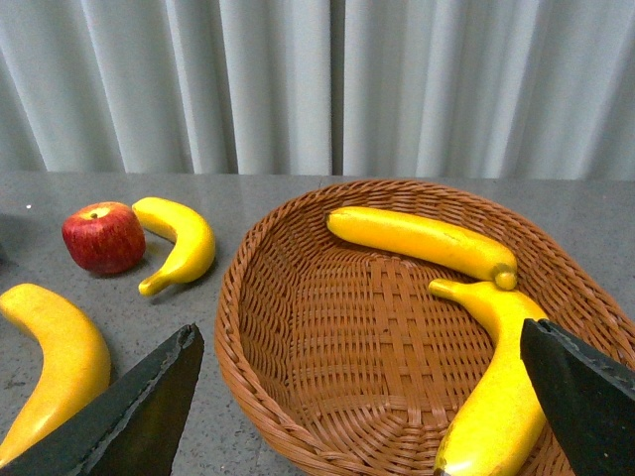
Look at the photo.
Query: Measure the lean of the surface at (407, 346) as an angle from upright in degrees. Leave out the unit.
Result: 89
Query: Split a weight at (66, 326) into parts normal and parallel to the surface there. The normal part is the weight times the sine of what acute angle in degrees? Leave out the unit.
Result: 83
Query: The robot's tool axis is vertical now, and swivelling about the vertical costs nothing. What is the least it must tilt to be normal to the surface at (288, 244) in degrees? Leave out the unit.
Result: 67
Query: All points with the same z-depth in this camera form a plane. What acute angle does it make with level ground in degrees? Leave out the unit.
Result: 61
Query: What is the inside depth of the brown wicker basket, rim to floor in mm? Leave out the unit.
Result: 57
